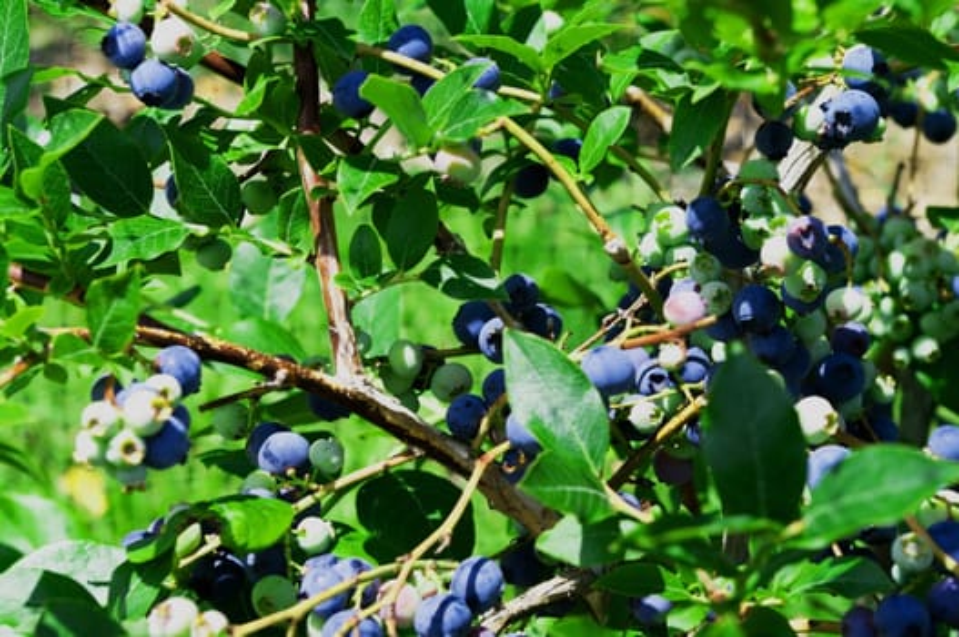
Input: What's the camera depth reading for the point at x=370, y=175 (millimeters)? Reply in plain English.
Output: Roughly 622 mm from the viewpoint.
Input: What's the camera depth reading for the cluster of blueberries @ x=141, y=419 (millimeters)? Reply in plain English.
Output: Roughly 535 mm from the viewpoint.
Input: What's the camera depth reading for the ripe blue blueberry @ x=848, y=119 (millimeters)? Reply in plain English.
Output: Roughly 651 mm from the viewpoint.
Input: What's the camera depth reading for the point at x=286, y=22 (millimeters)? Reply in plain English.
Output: Roughly 654 mm from the viewpoint.
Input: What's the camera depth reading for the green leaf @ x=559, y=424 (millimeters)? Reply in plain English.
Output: Roughly 543 mm from the viewpoint.
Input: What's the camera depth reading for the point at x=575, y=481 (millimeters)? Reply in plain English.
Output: Roughly 525 mm from the viewpoint.
